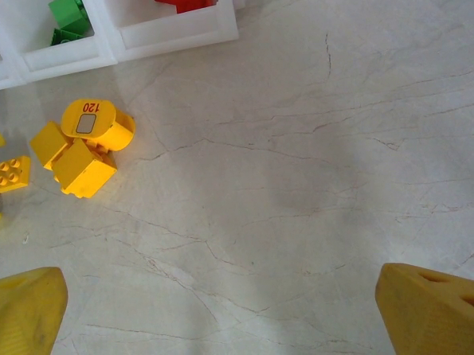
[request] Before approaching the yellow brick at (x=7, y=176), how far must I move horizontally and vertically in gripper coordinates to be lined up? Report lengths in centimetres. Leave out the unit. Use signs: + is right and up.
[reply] (-22.3, -8.3)
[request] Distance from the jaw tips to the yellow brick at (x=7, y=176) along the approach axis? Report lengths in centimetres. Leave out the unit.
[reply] 22.1
